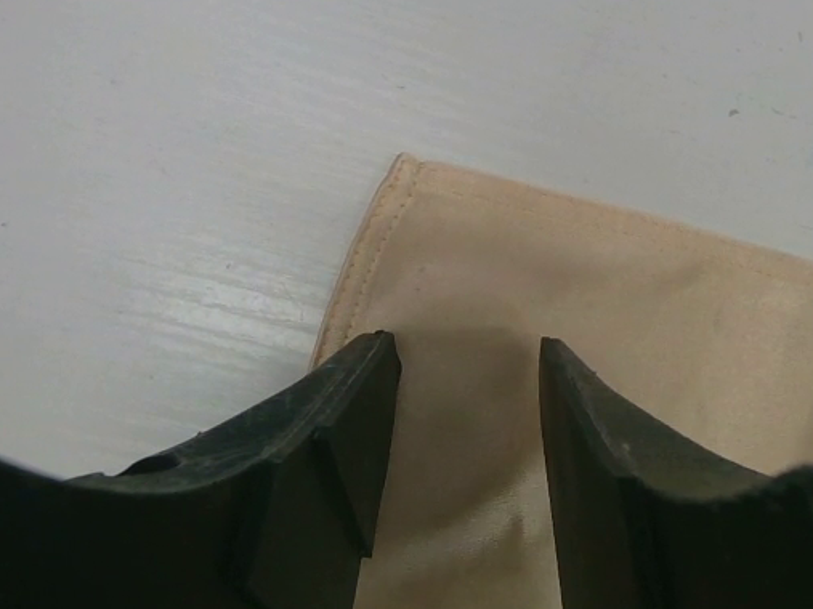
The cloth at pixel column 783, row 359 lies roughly 8 centimetres from the fingertips.
